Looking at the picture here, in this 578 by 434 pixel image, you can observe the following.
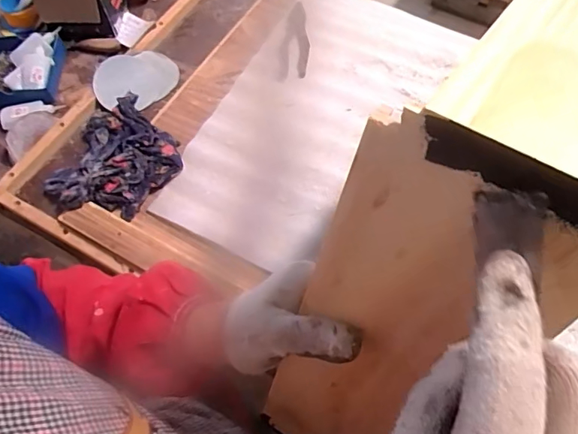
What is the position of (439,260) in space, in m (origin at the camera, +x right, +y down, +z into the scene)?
(0.071, 0.020, 0.217)

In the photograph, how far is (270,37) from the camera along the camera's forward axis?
0.888 metres

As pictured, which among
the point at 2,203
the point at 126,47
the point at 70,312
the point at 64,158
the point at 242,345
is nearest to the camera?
the point at 242,345

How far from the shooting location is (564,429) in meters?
0.145

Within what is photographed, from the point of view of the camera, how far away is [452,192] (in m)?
0.193

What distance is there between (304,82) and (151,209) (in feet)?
1.176

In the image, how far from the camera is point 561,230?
17.6cm

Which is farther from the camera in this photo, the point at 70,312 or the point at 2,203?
the point at 2,203

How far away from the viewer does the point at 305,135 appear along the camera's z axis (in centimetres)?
78.4

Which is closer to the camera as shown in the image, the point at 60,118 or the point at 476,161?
the point at 476,161

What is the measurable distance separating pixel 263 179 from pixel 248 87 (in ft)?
0.646

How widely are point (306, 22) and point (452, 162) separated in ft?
2.592

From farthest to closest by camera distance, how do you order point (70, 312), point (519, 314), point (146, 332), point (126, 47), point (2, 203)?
point (126, 47) → point (2, 203) → point (70, 312) → point (146, 332) → point (519, 314)

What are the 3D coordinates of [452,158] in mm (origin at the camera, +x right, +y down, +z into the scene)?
(66, -24, 184)

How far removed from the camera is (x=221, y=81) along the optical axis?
83.9 centimetres

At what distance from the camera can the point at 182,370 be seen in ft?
1.164

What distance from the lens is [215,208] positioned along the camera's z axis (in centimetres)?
72.8

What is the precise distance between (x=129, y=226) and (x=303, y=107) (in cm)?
35.8

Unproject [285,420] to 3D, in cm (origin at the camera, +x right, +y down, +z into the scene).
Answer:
(-0.3, 18.3, 41.3)

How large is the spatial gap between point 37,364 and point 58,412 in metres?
0.036

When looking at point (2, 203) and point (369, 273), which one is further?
point (2, 203)

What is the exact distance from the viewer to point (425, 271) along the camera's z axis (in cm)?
22.5

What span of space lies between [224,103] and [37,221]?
0.359 m
